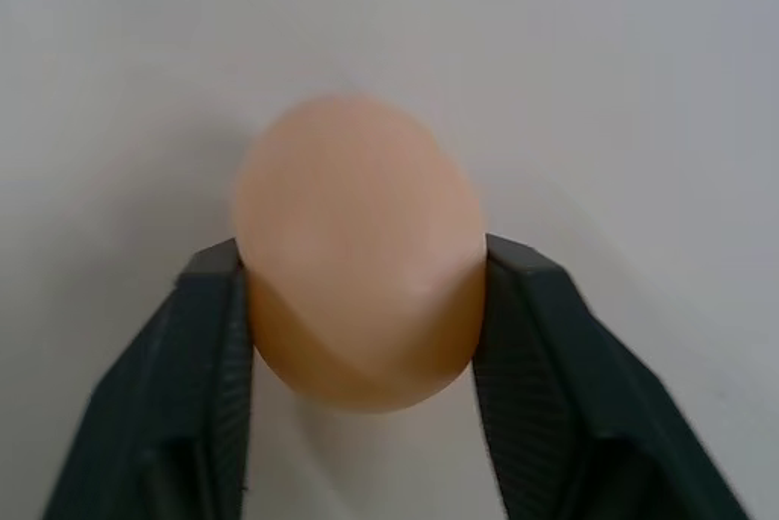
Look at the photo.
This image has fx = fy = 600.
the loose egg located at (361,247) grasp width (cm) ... 3.4
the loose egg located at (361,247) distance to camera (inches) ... 3.1
